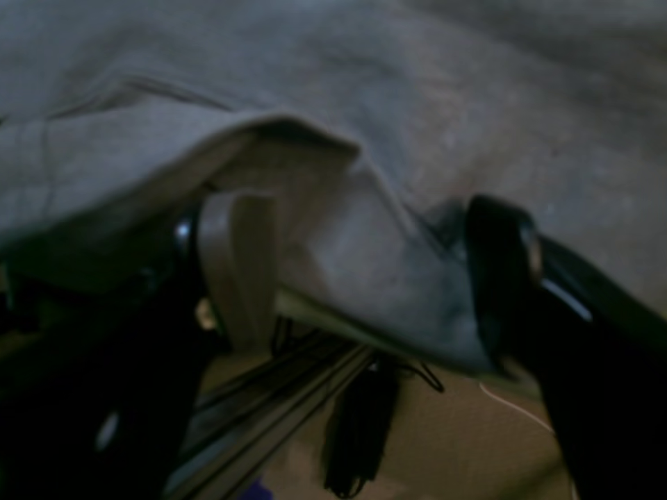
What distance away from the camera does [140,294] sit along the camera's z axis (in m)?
0.074

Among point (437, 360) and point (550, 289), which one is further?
point (437, 360)

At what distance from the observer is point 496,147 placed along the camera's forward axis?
105 millimetres

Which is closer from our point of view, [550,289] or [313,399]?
[550,289]

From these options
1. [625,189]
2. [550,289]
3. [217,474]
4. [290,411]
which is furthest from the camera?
[290,411]

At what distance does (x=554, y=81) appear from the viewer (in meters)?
0.101

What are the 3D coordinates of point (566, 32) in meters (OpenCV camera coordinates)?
(0.070, -0.065, 0.108)

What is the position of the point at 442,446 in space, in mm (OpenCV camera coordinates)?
(238, 425, 799)

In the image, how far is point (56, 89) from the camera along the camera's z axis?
0.150 meters

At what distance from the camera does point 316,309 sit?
0.377 feet

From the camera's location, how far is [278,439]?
1.146 feet

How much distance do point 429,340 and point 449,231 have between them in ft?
0.102

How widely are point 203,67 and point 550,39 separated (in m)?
0.111

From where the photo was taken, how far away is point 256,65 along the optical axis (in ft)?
0.419

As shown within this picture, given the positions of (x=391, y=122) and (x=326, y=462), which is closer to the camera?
(x=391, y=122)

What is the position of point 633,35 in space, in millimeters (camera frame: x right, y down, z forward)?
(88, -63, 102)

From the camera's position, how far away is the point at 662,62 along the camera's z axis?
0.099m

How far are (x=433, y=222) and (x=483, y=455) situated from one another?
0.850 m

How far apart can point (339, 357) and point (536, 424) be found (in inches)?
20.74

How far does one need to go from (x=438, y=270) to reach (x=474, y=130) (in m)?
0.042

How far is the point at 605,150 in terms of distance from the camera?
0.318 ft

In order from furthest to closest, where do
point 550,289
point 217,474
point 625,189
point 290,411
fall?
1. point 290,411
2. point 217,474
3. point 625,189
4. point 550,289

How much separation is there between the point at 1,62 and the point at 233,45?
0.110 metres
